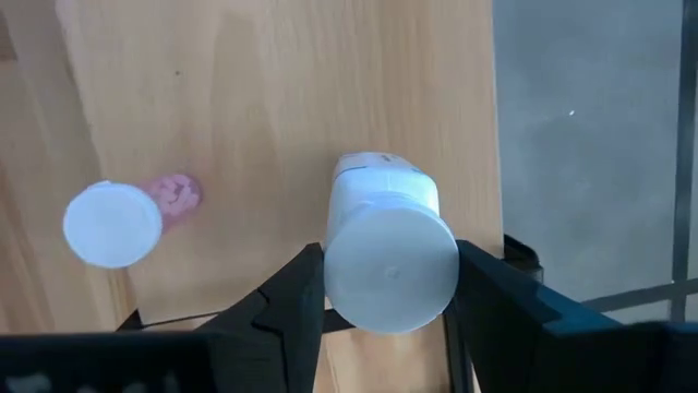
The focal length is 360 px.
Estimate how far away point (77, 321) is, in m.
0.322
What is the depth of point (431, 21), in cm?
17.1
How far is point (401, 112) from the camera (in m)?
0.176
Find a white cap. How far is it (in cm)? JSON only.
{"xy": [112, 218], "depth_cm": 10.8}
